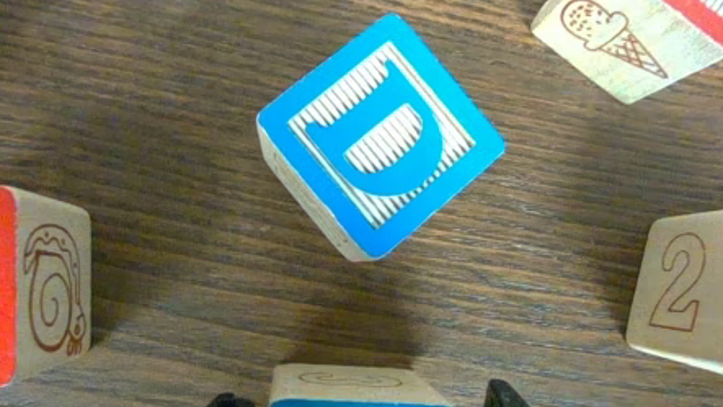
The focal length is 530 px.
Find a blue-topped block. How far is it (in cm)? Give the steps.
Pixel: (377, 136)
Opposite edges: (317, 69), (434, 211)
Size in the image = √((434 - 317)² + (211 - 69)²) = 184 px
True size ≈ 3.0 cm
Depth = focal length × true size / size in the image = 530 × 3.0 / 184 = 8.6 cm
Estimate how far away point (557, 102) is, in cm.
12.2
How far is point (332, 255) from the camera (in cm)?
11.5
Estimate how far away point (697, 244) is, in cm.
10.5
